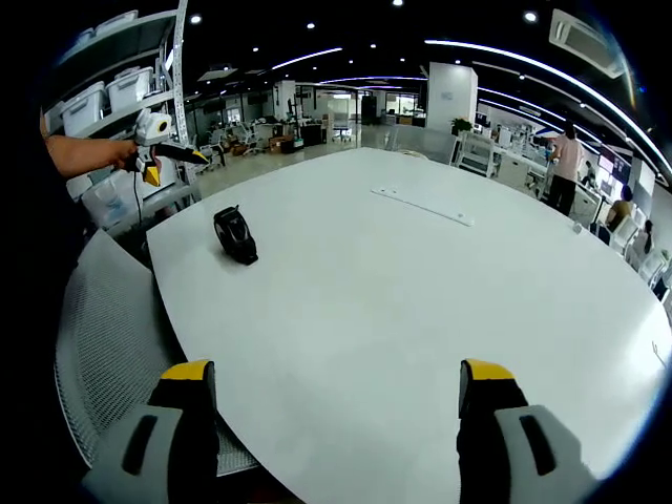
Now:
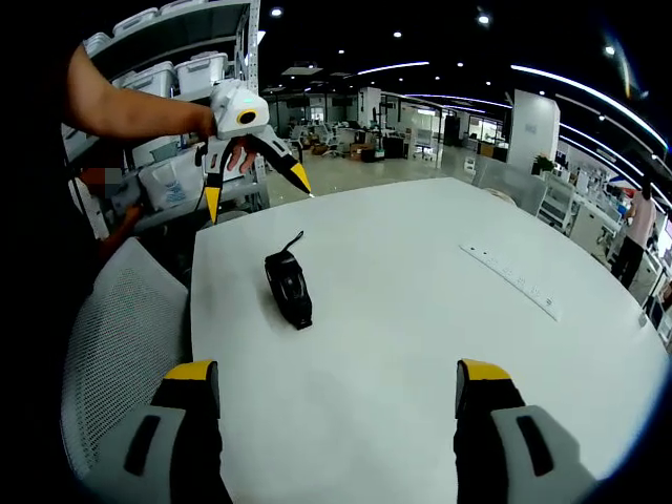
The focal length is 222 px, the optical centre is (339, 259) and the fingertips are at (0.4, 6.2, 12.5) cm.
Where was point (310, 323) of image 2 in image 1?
[257, 258]
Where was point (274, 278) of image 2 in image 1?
[223, 226]
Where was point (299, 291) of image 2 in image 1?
[244, 232]
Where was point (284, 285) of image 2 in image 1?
[231, 227]
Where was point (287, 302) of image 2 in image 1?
[235, 244]
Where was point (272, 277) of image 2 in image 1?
[222, 226]
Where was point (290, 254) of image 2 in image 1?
[233, 208]
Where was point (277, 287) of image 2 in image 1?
[226, 233]
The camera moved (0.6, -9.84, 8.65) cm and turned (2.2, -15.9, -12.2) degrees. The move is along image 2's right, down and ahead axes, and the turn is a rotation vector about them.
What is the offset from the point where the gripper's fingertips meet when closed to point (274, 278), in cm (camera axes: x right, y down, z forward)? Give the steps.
In image 1: (223, 226)
Lens distortion: too large to triangulate
Depth by eye ≈ 30.1 cm
Right of the camera ≈ -9.1 cm
Down from the camera ≈ 2.7 cm
From the fingertips = (right, down, depth) − fingertips = (-9.1, 2.7, 30.1) − (0.4, 6.2, 12.5) = (-9.5, -3.5, 17.6) cm
Between the fingers? no
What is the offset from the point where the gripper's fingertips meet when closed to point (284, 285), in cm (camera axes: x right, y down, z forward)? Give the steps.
In image 1: (231, 227)
Lens distortion: too large to triangulate
Depth by eye ≈ 29.0 cm
Right of the camera ≈ -7.4 cm
Down from the camera ≈ 3.4 cm
From the fingertips = (right, down, depth) − fingertips = (-7.4, 3.4, 29.0) − (0.4, 6.2, 12.5) = (-7.8, -2.8, 16.5) cm
Between the fingers? no
